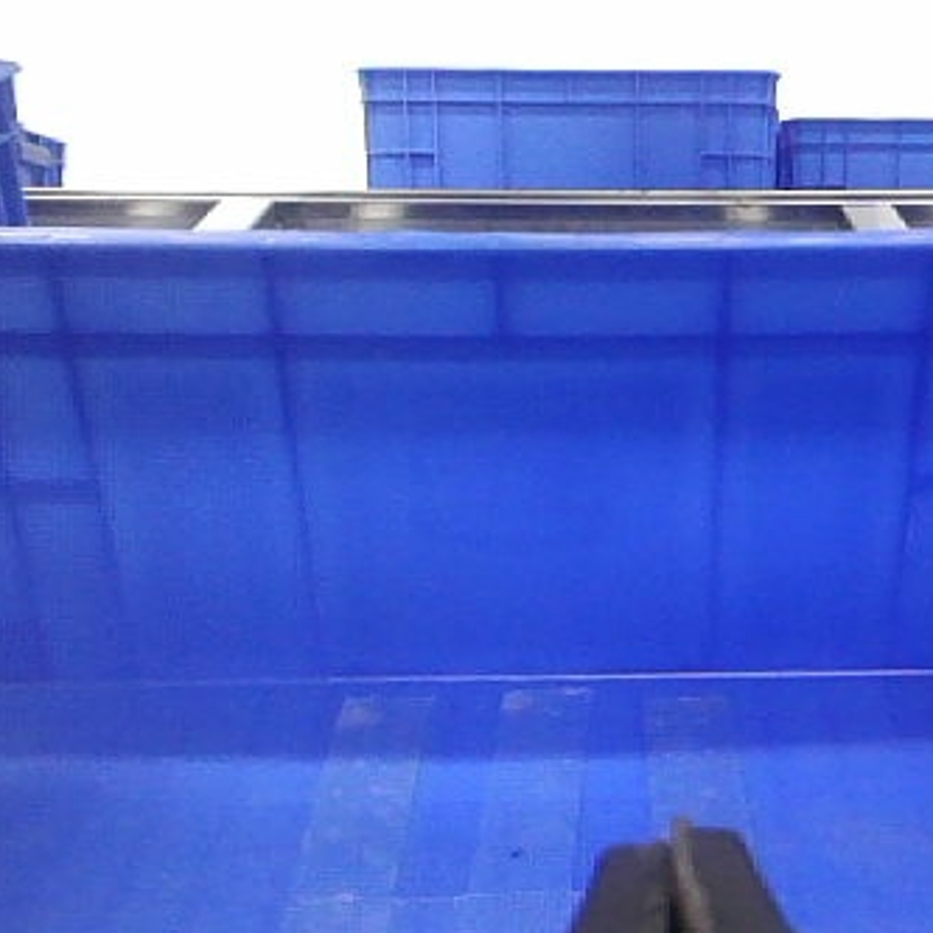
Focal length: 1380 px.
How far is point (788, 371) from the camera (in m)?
0.44
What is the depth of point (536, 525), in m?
0.46
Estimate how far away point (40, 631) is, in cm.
47.4
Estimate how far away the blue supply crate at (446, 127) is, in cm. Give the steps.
Real size ≈ 43.6 cm
Edges: (368, 127), (774, 127)
Size in pixels = 774 − 368 = 406 px
Distance from the camera = focal length × real size / size in pixels = 1380 × 43.6 / 406 = 148.2 cm
